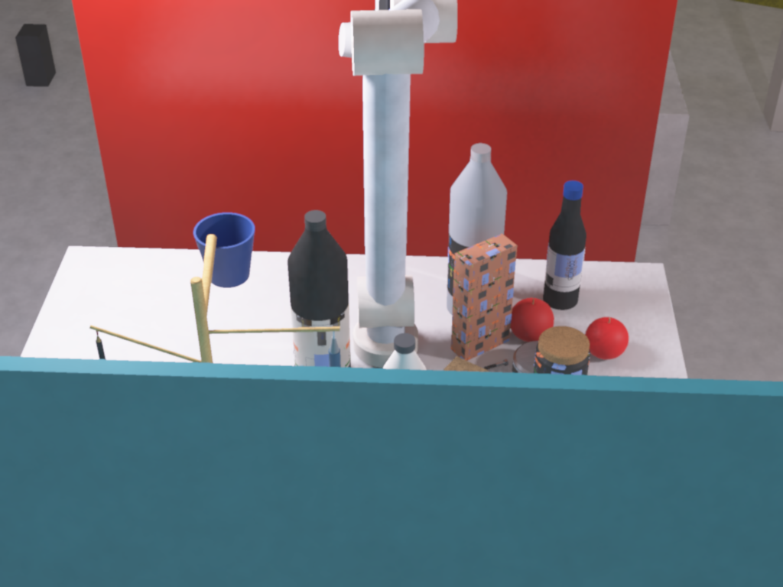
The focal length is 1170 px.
1. The cup @ (229, 257) is less than 3 feet from camera, true? Answer in JSON.
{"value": false}
2. Of point (219, 539) and the bottle @ (566, 251), which sits deeper in the scene? Answer in JSON.
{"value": "bottle @ (566, 251)"}
3. Looking at this photo, what's the depth of the box @ (482, 296) in feet? Answer in JSON.
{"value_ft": 5.9}
